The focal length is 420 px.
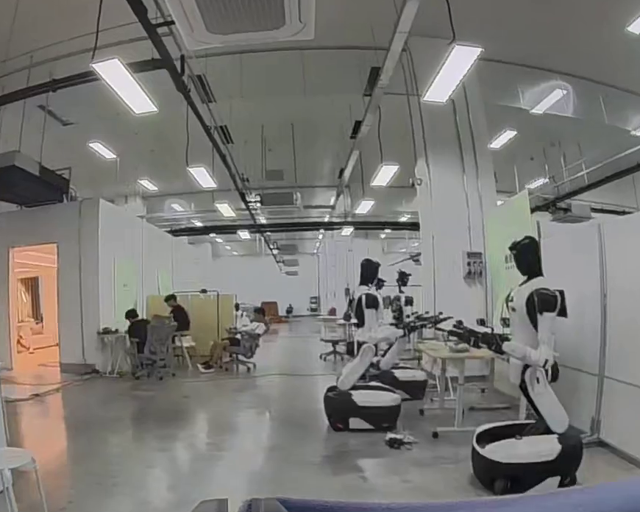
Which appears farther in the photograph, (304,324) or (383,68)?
(304,324)

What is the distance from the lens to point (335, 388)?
3823 mm

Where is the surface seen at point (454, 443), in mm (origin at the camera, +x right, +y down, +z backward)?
(1194, 1528, -3211)

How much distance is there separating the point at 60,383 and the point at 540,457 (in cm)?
633.6

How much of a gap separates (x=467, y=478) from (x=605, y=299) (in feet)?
6.122

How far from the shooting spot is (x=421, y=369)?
17.495ft

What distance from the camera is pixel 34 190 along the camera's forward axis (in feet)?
19.436

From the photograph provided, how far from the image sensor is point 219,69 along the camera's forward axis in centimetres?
689.4

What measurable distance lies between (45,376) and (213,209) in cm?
477.9

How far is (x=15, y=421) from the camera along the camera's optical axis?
11.124 feet

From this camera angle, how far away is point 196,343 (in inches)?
296.45

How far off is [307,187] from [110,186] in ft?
14.635

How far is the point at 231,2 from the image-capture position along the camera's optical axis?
8.710 ft

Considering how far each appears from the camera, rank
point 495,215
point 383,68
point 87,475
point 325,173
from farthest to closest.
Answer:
point 325,173 > point 383,68 > point 495,215 > point 87,475

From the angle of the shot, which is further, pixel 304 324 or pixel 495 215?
pixel 304 324

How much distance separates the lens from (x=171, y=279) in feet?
27.024

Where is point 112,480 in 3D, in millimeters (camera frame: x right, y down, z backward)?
(-1393, 1526, -2323)

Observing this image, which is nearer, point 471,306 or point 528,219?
point 528,219

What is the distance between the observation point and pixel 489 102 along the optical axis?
24.362 ft

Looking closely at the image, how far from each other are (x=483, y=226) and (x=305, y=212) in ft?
14.001

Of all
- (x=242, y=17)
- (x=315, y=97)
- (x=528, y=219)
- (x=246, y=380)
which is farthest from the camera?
(x=315, y=97)

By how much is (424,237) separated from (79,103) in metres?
6.862

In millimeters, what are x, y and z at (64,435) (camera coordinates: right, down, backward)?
(-2383, 1659, -3152)
